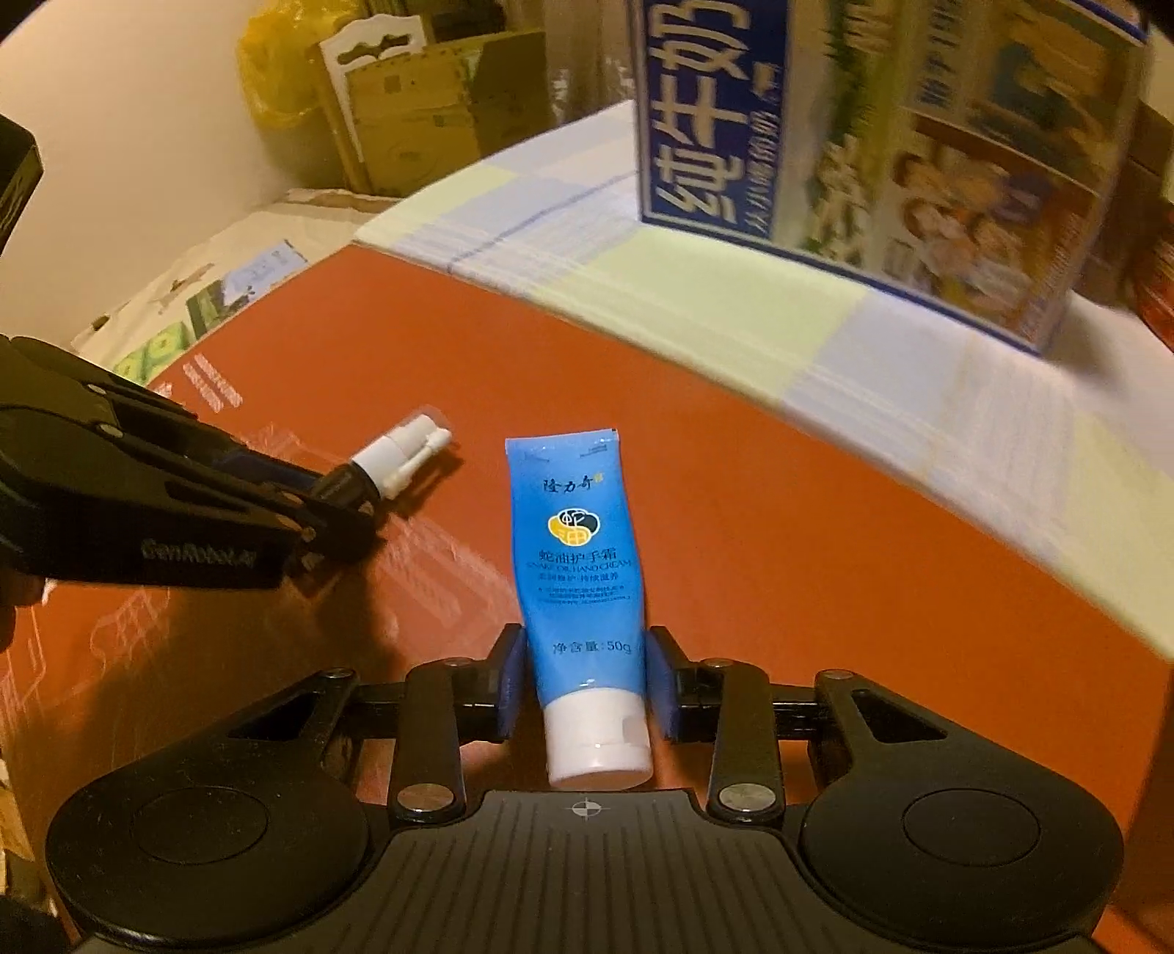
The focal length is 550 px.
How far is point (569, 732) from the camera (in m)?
0.119
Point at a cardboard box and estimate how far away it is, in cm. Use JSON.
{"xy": [434, 111], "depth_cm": 87.3}
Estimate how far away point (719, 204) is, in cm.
29.2
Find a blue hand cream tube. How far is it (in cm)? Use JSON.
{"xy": [577, 564], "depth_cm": 14.3}
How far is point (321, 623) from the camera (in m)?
0.182
